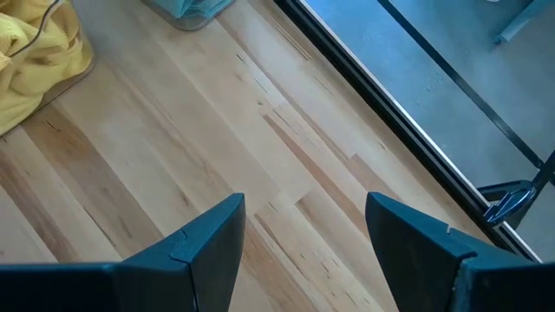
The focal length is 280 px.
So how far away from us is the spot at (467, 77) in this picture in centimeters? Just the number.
168.8
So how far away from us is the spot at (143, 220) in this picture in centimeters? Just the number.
30.2
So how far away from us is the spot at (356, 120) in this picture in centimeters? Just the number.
40.1
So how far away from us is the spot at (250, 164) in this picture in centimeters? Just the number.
34.8
